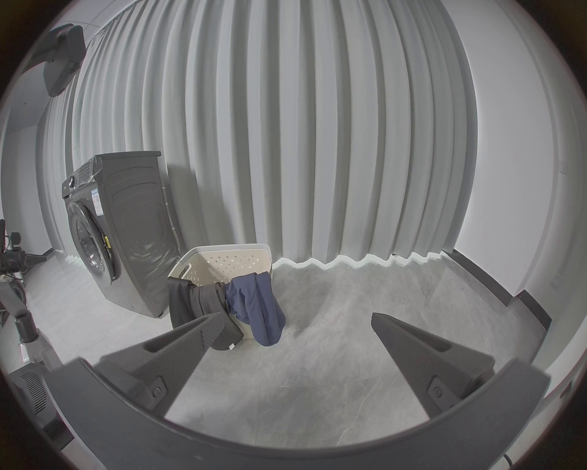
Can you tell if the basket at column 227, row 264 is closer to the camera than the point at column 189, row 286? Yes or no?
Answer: no
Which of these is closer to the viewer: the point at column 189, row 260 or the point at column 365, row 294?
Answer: the point at column 189, row 260
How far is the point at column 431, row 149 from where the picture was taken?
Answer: 735 mm
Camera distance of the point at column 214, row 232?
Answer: 993 mm
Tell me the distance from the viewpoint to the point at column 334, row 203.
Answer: 907 mm
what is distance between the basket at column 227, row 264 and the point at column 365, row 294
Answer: 763 mm
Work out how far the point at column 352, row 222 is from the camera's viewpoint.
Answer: 1000 mm
